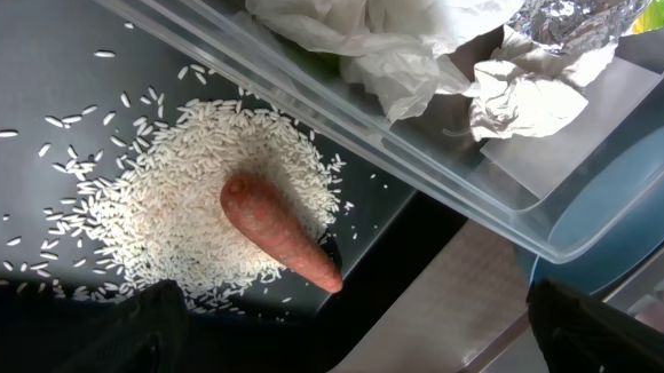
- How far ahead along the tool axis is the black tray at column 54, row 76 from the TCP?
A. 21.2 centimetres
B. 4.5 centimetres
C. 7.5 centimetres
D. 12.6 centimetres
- C.
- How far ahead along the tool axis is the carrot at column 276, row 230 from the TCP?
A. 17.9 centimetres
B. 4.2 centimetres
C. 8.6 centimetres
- C.
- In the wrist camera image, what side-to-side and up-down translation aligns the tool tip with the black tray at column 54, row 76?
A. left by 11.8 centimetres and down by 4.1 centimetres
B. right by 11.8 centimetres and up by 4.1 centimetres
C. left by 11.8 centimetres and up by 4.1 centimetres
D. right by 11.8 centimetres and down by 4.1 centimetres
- C.
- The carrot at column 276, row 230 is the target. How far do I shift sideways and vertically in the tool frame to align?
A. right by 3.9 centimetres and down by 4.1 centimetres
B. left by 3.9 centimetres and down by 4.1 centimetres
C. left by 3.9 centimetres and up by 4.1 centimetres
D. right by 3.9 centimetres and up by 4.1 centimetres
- B.
